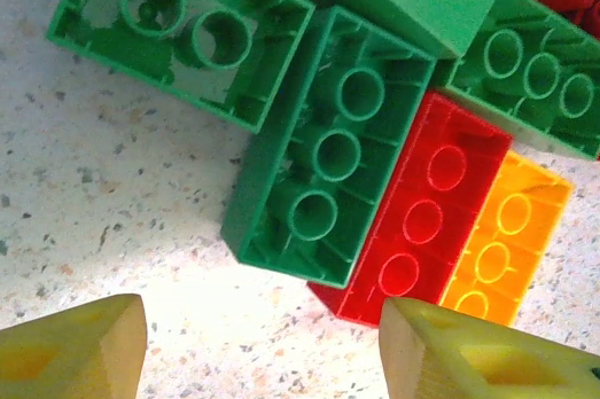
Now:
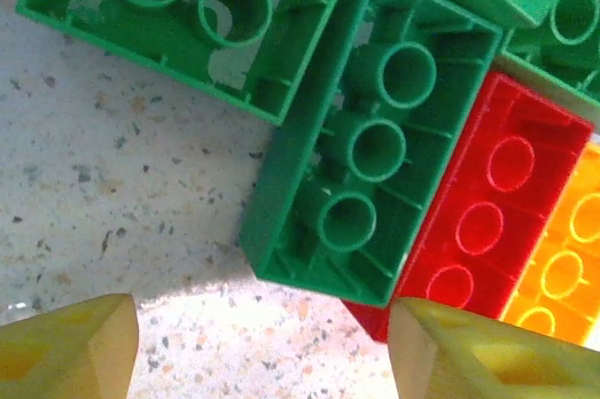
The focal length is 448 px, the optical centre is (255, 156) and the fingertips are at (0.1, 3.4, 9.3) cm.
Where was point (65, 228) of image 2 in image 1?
[69, 224]
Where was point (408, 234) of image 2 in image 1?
[363, 226]
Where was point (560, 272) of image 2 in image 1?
[490, 260]
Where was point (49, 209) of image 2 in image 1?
[55, 206]
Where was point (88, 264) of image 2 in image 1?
[88, 256]
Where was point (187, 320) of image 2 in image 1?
[174, 307]
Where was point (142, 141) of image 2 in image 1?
[138, 148]
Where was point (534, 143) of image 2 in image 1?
[465, 151]
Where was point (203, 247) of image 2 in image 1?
[189, 241]
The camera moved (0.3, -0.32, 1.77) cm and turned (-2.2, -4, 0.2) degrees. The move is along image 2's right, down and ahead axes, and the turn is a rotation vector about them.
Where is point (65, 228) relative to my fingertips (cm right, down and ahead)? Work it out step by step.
Match in image 1: (69, 224)
Lens distortion: small
With the camera's turn undone = (69, 224) rotated by (2.2, 4, -0.2) degrees = (106, 206)
Shift in x = 106 - 65 = 41 px
Pixels from centre = 106 - 255 = -149 px
Depth = (focal length · move right - pixels from centre · move ahead) / shift = (448 · 0.3 - (-149) · 1.77) / 41 = (134.4 - (-263.73)) / 41 = 398.13 / 41 = 9.7 cm
Right of the camera = (x - centre x) · depth / focal length = (65 - 255) · 9.7 / 448 = -4.1 cm
Down from the camera = (y - centre y) · depth / focal length = (228 - 156) · 9.7 / 448 = 1.6 cm
From the fingertips = (right, down, depth) - fingertips = (-4.1, 1.6, 9.7) - (0.1, 3.4, 9.3) = (-4.2, -1.8, 0.4) cm
Between the fingers? maybe
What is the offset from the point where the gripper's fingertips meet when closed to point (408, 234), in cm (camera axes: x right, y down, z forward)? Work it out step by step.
Match in image 1: (363, 226)
Lens distortion: small
With the camera's turn undone = (363, 226) rotated by (2.2, 4, -0.2) degrees = (396, 209)
Shift in y = 209 - 234 = -25 px
Pixels from centre = 209 - 156 = 53 px
Depth = (focal length · move down - pixels from centre · move ahead) / shift = (448 · (-0.32) - 53 · 1.77) / (-25) = (-143.36 - 93.81) / (-25) = -237.17 / (-25) = 9.5 cm
Right of the camera = (x - centre x) · depth / focal length = (408 - 255) · 9.5 / 448 = 3.2 cm
Down from the camera = (y - centre y) · depth / focal length = (234 - 156) · 9.5 / 448 = 1.7 cm
From the fingertips = (right, down, depth) - fingertips = (3.2, 1.7, 9.5) - (0.1, 3.4, 9.3) = (3.1, -1.7, 0.2) cm
Between the fingers? maybe
